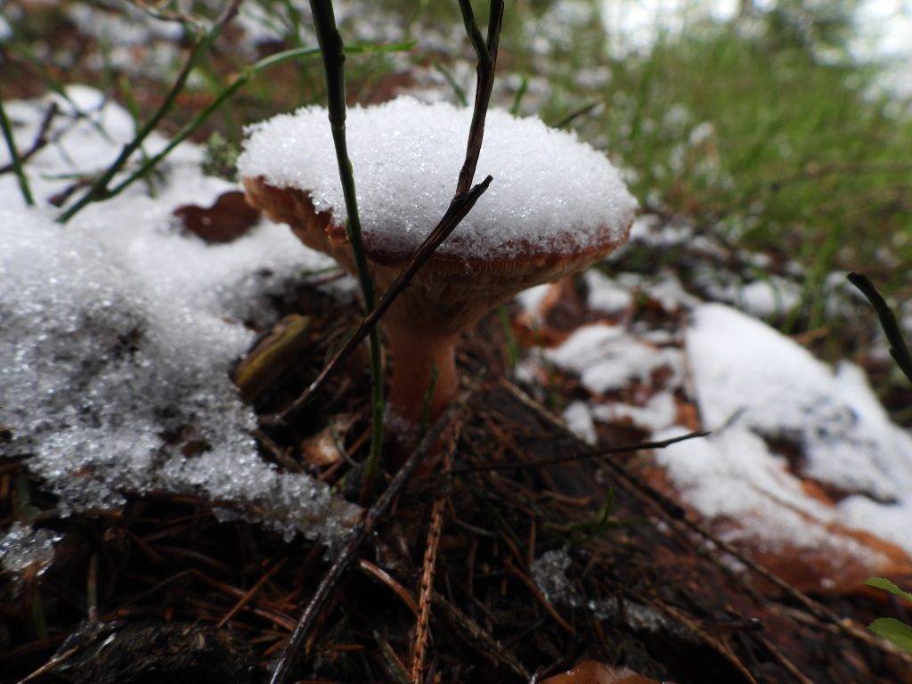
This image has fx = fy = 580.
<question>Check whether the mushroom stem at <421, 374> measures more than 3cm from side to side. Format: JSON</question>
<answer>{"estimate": false}</answer>
